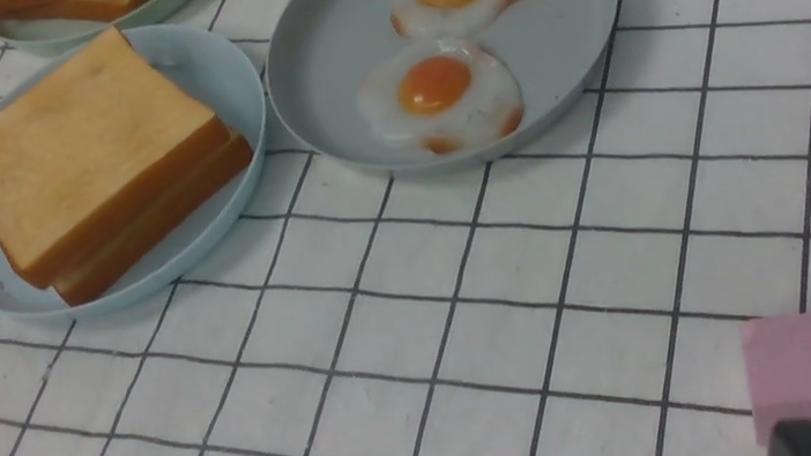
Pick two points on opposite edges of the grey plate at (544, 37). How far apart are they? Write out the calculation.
Real span ≈ 18.5 cm
Edges: (266, 70), (616, 2)
Span in the image = √((616 − 266)² + (70 − 2)²) = 357 px
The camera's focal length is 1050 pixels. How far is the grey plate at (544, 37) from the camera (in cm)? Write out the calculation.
Distance from the camera = focal length × real span ÷ span in the image = 1050 × 18.5 ÷ 357 = 54.4 cm
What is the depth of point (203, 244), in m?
0.505
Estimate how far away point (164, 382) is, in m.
0.479
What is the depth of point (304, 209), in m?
0.515
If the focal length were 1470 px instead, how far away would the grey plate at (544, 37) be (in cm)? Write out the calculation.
Distance from the camera = focal length × real span ÷ span in the image = 1470 × 18.5 ÷ 357 = 76.2 cm
